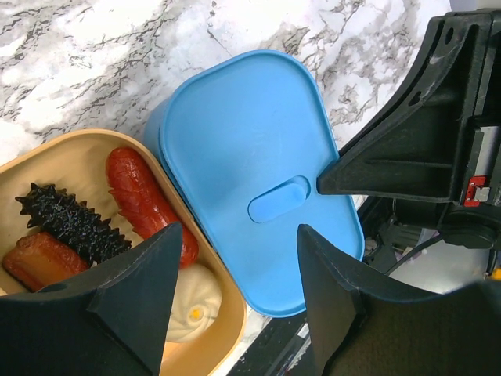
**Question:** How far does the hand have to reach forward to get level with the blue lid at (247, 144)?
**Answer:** 6 centimetres more.

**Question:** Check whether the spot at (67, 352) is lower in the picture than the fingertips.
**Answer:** Yes.

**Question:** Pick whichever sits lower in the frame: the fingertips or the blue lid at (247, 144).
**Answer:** In the frame, the fingertips appear lower than the blue lid at (247, 144).

